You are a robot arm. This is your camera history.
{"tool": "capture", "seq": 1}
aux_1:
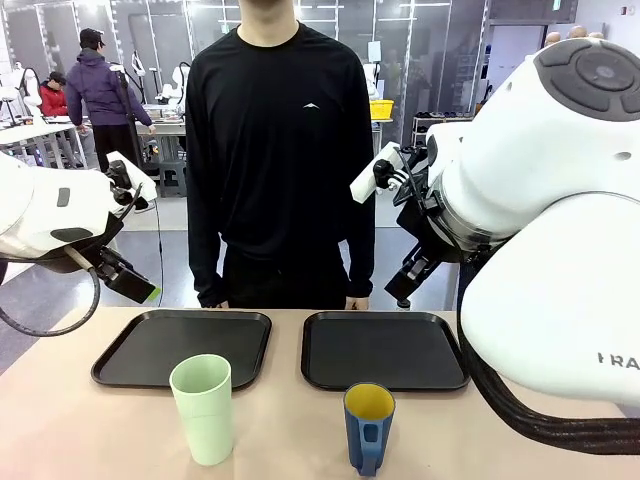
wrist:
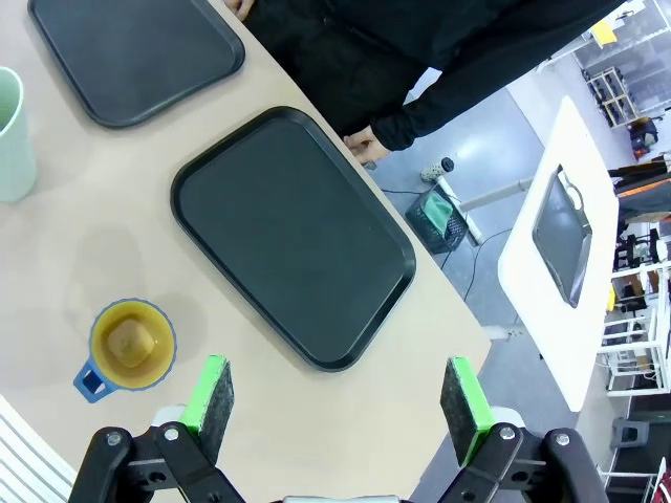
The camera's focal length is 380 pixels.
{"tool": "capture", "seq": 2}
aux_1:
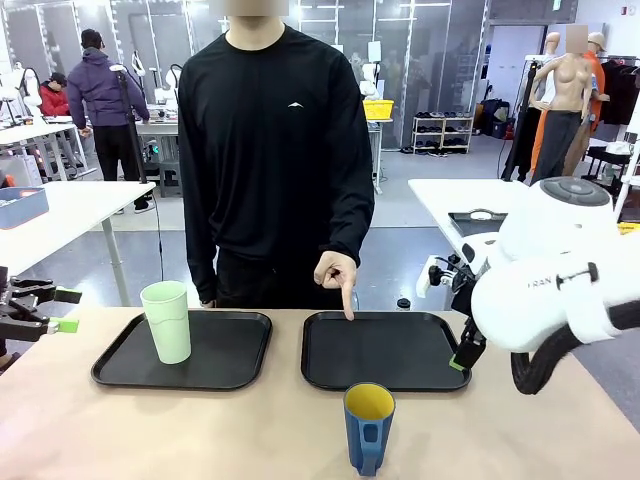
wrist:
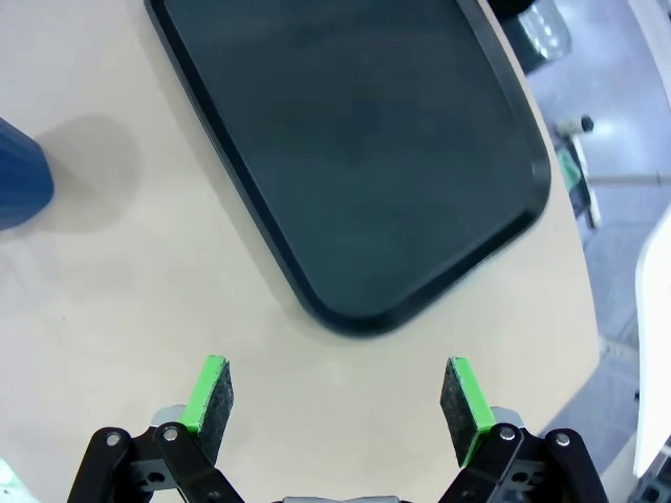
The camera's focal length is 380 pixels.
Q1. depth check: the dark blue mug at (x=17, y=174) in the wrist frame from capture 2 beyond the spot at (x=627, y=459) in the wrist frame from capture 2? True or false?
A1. False

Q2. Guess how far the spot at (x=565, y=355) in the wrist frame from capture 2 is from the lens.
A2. About 38.0 cm

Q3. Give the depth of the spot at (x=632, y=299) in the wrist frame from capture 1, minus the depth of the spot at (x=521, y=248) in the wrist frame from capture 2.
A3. 295.0 cm

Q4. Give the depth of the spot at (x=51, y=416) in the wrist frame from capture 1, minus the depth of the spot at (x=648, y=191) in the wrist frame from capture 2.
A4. -151.7 cm

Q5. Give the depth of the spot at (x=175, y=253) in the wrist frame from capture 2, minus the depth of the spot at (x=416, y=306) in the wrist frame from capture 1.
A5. -37.6 cm

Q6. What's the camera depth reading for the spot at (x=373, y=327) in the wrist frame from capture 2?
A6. About 27.9 cm

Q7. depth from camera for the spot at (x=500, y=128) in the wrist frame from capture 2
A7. About 30.8 cm

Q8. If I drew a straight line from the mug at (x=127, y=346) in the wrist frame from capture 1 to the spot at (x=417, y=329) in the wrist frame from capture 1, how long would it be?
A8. About 44.0 cm

